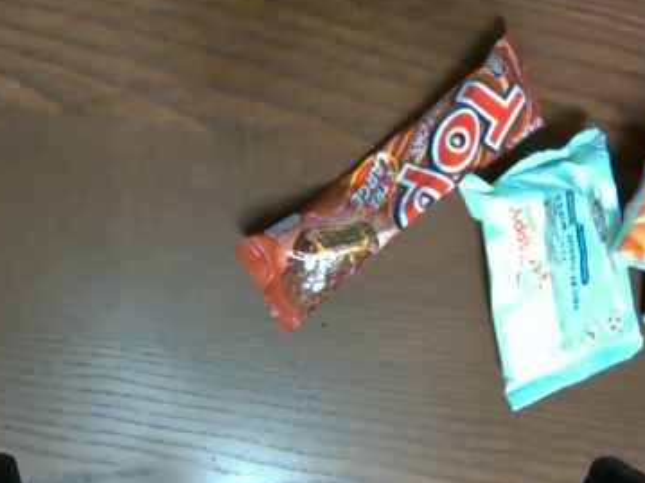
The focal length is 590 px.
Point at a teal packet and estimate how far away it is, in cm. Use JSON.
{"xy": [566, 324], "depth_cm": 29.4}
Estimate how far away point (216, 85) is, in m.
0.29
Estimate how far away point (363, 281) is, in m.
0.31
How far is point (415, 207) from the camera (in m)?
0.28
